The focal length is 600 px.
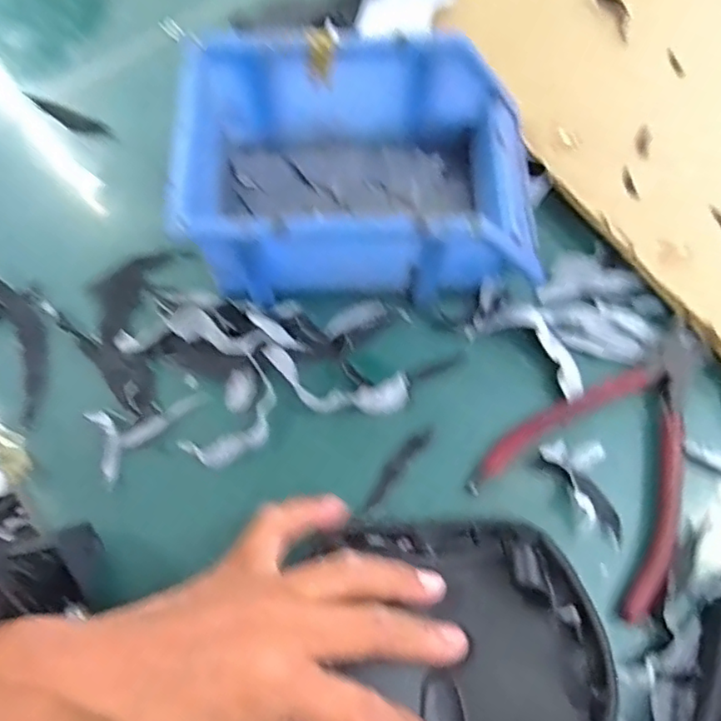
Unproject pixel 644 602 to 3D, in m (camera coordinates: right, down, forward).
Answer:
(0.130, 0.111, 0.276)

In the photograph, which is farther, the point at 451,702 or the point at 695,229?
the point at 695,229

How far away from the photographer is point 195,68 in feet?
1.002

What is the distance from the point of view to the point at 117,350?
0.327 m

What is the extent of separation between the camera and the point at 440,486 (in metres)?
0.300

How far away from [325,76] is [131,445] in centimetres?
21.7

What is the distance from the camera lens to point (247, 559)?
0.839 ft

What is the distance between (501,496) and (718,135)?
254mm

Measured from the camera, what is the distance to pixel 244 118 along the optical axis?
34.1 cm

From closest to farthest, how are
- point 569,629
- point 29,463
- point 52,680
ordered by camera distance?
point 52,680
point 569,629
point 29,463

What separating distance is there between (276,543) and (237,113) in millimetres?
232

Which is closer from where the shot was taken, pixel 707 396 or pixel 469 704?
pixel 469 704

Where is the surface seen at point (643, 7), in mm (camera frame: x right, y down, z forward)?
(184, -229, 393)

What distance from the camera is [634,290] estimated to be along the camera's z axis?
33.5cm

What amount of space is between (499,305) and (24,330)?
10.18 inches

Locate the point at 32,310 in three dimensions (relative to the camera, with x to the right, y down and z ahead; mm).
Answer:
(-180, -28, 332)

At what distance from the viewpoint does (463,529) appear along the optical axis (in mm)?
285

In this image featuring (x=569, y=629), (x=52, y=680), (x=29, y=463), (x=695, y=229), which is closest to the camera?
(x=52, y=680)

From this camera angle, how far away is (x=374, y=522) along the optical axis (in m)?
0.285

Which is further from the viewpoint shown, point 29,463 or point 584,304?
point 584,304

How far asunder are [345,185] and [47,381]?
7.78 inches

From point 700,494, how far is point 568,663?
0.382 feet

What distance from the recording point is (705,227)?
0.335 metres
